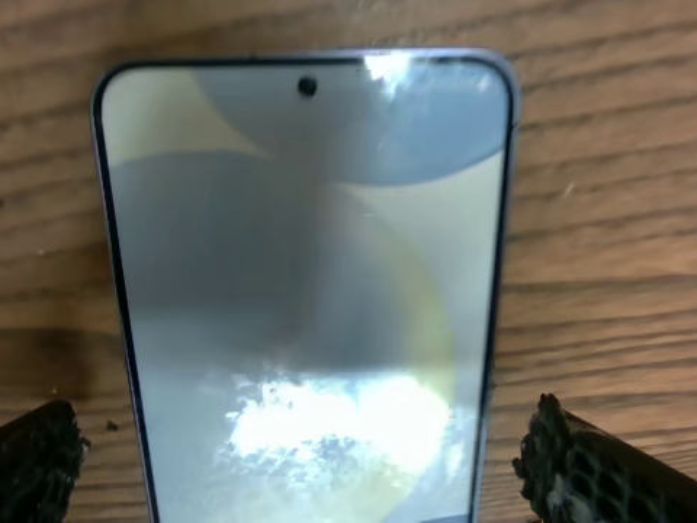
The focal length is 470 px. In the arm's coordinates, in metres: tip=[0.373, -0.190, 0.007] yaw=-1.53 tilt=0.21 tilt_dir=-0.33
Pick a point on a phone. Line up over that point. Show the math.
Phone: pixel (304, 172)
Spot straight below the gripper: (304, 415)
Gap right in the picture ≈ 0.000 m
Gap up in the picture ≈ 0.051 m
Picture right, in the arm's axes = (cos(yaw), sin(yaw)) = (cos(-1.53), sin(-1.53)) = (0.041, -0.999)
Picture up, in the arm's axes = (-sin(yaw), cos(yaw)) = (0.999, 0.041)
Move = gap right × picture right + gap up × picture up = 0.000 × (0.041, -0.999) + 0.051 × (0.999, 0.041) = (0.051, 0.002) m
Goal = tip + move = (0.373, -0.190) + (0.051, 0.002) = (0.424, -0.188) m
Distance to move = √(0.051² + 0.002²) = 0.051 m
Lined up before moving (within 0.02 m)? 0.051 ≥ 0.02, so no
